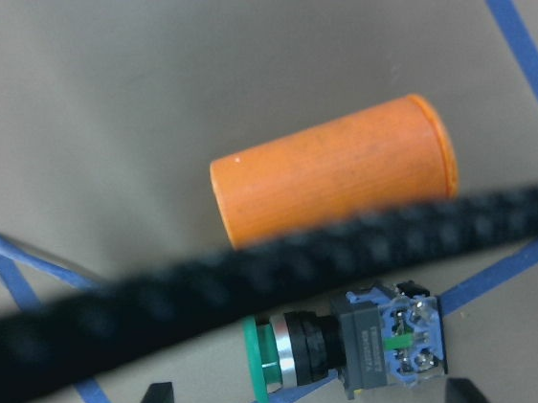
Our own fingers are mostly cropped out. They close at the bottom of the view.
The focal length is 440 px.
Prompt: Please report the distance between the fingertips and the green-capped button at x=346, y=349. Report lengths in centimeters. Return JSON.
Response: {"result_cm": 2.3}

